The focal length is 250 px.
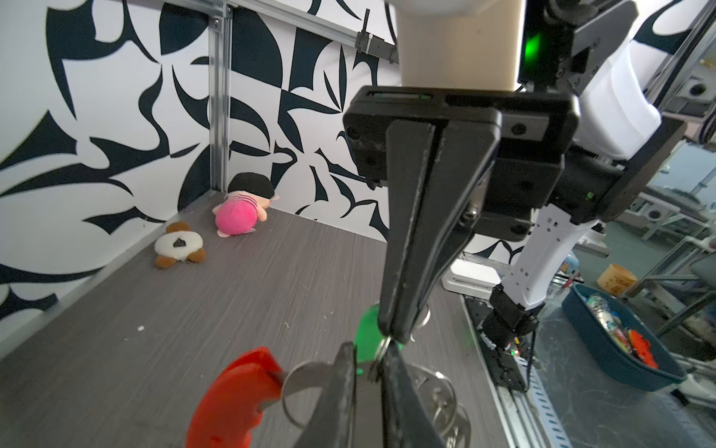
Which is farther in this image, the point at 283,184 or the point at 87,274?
the point at 283,184

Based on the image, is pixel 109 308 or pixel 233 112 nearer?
pixel 109 308

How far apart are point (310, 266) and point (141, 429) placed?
13.60 inches

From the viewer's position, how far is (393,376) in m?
0.073

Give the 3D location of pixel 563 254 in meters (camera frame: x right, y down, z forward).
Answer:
(0.327, 0.063, 0.418)

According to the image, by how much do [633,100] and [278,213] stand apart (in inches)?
27.88

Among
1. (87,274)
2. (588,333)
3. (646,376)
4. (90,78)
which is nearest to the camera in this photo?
(90,78)

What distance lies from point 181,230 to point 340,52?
1.698 feet

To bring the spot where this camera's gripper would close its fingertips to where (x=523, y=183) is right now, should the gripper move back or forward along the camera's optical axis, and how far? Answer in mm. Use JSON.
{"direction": "forward", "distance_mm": 24}

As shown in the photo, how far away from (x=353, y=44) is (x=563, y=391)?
0.839m

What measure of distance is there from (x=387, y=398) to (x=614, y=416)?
29.41 inches

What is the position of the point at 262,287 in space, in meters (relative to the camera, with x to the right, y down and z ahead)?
(-0.211, 0.137, 0.505)

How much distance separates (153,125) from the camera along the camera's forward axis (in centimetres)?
49.5

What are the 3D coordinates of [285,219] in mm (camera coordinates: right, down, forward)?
(-231, 13, 707)

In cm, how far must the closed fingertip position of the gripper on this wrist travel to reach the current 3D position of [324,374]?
7.1

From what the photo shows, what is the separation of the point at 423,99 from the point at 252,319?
0.464m

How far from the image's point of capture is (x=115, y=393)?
31.5 centimetres

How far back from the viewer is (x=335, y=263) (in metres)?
0.627

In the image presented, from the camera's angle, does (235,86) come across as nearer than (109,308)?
No

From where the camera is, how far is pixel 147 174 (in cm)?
50.9

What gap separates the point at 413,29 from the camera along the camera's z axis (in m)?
0.098

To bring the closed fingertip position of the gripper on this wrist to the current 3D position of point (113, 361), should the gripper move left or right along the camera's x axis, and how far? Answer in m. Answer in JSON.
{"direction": "left", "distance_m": 0.343}

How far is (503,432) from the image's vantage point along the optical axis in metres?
0.421

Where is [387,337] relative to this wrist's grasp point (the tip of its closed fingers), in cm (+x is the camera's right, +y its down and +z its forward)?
(0.8, -1.1, -0.8)

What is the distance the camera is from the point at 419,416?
0.203 ft

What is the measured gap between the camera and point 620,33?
155 millimetres

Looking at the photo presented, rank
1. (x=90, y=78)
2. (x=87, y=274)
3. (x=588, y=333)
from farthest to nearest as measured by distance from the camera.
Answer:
(x=588, y=333), (x=87, y=274), (x=90, y=78)
